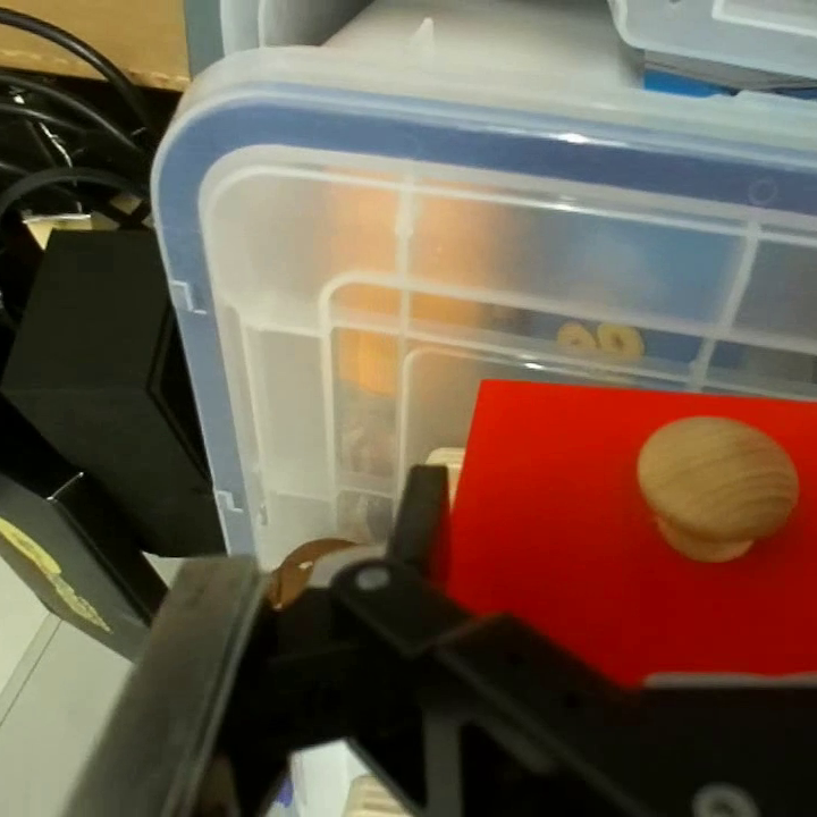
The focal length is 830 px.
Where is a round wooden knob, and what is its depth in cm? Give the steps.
Pixel: (715, 472)
Edges: (654, 513), (784, 452)
Span in pixels = √((784 - 654)² + (513 - 452)²) = 144 px
Actual span ≈ 3.1 cm
Depth = focal length × actual span / span in pixels = 830 × 3.1 / 144 = 17.9 cm
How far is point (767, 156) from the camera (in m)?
0.19
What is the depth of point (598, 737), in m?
0.08
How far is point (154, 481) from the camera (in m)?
0.40
